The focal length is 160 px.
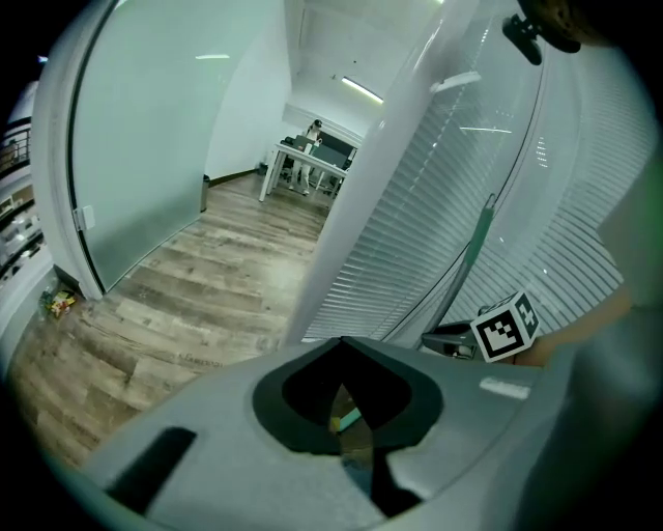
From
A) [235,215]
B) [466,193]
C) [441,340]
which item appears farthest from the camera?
[235,215]

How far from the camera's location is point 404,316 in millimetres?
611

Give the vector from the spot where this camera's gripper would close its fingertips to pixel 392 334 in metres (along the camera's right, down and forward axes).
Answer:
(0.243, 0.275, 0.549)

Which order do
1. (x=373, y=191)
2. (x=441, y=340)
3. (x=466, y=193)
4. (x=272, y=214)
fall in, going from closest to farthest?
(x=441, y=340) < (x=373, y=191) < (x=466, y=193) < (x=272, y=214)

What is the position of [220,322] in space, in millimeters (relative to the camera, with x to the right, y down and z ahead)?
(-494, 249, 544)

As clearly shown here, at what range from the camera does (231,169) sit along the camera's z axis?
203.0cm

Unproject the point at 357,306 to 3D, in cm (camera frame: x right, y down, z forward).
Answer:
(6.8, 14.5, 50.6)

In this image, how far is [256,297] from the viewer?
0.742m

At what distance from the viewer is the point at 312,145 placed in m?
2.047

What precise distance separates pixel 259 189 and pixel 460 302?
301.7cm

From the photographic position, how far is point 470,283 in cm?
44.3

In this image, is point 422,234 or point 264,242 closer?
point 422,234

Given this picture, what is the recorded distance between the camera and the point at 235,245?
985mm

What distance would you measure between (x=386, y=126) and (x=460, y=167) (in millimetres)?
248

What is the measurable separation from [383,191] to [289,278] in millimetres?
825

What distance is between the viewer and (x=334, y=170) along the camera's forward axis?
192.7 centimetres

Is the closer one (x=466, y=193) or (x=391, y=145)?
(x=391, y=145)

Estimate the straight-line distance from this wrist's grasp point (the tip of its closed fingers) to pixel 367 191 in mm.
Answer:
266

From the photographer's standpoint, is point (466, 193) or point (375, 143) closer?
point (375, 143)

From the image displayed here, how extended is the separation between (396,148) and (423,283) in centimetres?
45.2

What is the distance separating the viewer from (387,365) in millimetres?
63

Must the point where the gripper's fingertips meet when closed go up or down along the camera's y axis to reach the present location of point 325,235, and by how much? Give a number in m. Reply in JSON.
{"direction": "up", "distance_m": 0.111}

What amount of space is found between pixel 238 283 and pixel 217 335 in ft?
1.043

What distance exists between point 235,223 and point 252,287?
779 millimetres

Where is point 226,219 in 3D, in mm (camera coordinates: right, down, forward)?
(-987, -389, 1192)

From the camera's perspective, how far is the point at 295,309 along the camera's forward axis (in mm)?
440

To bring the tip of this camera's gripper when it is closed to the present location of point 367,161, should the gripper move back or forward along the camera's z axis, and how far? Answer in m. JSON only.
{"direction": "forward", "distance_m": 0.147}
